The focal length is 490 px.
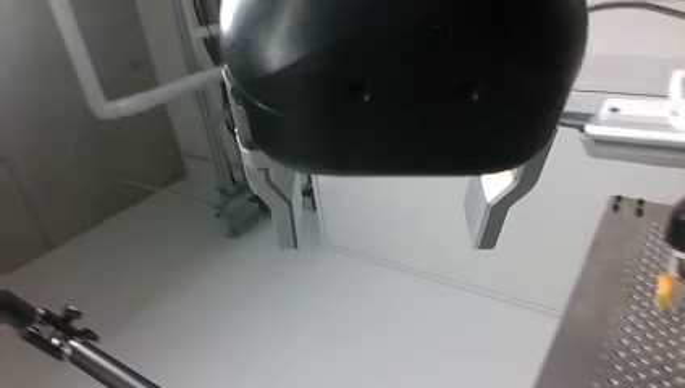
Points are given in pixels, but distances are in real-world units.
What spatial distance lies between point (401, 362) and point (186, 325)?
731 mm

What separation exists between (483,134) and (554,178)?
132.3 cm

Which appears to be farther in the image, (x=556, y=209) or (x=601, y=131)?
(x=556, y=209)

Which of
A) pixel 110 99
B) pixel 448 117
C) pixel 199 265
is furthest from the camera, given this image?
pixel 110 99

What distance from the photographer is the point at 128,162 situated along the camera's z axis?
2.492 metres

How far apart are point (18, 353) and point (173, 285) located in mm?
525

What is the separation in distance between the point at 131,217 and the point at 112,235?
0.155m

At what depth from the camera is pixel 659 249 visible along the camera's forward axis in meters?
0.640

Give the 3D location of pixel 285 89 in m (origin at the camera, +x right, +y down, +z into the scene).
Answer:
(-0.011, -0.021, 0.088)

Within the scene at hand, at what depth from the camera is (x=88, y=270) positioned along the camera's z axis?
78.89 inches

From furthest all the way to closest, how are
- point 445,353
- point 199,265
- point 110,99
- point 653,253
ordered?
1. point 110,99
2. point 199,265
3. point 445,353
4. point 653,253

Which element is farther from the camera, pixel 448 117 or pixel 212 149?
pixel 212 149

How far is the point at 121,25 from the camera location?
2254mm

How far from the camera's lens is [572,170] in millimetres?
1271

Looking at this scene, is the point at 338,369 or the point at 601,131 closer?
the point at 601,131

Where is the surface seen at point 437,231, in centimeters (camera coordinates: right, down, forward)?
(29.9, 9.0, 162.1)

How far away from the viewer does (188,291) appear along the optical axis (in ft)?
5.938

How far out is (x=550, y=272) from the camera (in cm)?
145.4

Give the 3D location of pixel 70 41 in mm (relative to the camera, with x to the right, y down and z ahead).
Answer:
(-775, -459, 1383)

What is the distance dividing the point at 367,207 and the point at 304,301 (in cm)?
39.4

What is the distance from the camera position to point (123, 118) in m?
2.428

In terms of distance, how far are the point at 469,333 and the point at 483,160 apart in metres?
1.494

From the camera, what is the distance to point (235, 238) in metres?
2.108
